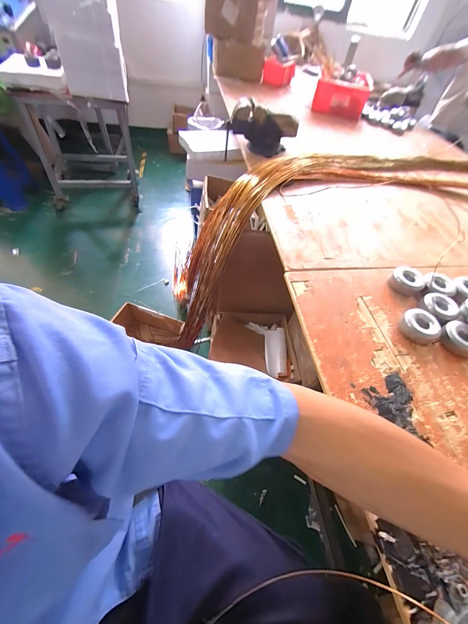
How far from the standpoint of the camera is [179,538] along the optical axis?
0.395 meters

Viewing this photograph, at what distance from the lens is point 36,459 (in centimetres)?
12.4

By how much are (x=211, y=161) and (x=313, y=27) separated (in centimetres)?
143.4

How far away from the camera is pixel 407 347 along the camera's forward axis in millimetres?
507

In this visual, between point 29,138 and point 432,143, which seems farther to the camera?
point 29,138

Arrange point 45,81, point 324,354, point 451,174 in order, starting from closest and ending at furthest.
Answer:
point 324,354 → point 451,174 → point 45,81

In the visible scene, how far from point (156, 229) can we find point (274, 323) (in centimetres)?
125.5

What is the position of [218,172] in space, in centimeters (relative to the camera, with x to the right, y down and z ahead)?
(-10.1, -91.1, 160.2)

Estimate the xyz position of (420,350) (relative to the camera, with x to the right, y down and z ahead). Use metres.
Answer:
(0.386, 0.081, 0.507)

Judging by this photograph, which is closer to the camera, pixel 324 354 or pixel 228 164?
pixel 324 354

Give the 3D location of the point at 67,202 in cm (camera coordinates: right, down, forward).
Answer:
(-126.1, -82.8, 185.2)

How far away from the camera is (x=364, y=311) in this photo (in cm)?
55.6

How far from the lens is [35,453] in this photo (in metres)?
0.122

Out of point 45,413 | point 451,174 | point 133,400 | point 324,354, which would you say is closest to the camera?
point 45,413

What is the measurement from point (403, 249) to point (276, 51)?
208.6 centimetres

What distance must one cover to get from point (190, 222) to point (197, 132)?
0.590 meters

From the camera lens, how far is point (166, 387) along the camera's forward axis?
0.172m

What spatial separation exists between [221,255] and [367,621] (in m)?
1.063

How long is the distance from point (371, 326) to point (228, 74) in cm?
188.3

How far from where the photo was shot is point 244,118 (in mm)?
919

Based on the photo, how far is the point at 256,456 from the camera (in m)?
0.192

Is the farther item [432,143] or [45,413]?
[432,143]

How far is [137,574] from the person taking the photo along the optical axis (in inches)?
14.83
